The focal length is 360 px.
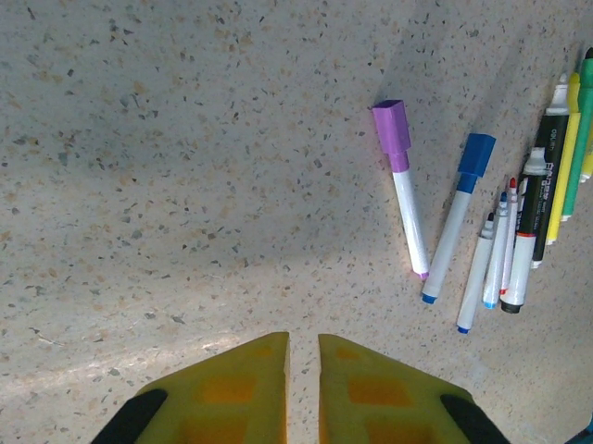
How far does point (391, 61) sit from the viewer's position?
17.4 centimetres

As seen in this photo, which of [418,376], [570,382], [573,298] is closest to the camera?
[418,376]

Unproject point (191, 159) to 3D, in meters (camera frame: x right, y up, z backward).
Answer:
(-0.041, 0.024, -0.139)

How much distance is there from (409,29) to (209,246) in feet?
0.461

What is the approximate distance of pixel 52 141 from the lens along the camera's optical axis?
0.116m

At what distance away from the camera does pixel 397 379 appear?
6.7 cm

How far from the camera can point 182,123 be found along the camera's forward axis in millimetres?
134

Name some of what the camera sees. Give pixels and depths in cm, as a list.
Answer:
- black marker [542,177]: 24.5 cm
- blue cap [477,154]: 21.0 cm
- counter [186,185]: 14.1 cm
- purple cap [391,128]: 17.2 cm

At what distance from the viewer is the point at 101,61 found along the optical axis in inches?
4.59

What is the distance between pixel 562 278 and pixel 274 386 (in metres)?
0.370

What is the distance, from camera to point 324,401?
63 millimetres

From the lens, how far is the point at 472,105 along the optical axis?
211 millimetres

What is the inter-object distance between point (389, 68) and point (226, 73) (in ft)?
0.272

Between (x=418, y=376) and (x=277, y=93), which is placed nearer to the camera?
(x=418, y=376)

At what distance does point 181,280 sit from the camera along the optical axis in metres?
0.149

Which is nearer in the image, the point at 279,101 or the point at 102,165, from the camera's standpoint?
the point at 102,165

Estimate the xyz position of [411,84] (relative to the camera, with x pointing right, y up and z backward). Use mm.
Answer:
(59, 70, -184)

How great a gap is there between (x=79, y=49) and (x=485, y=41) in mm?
204
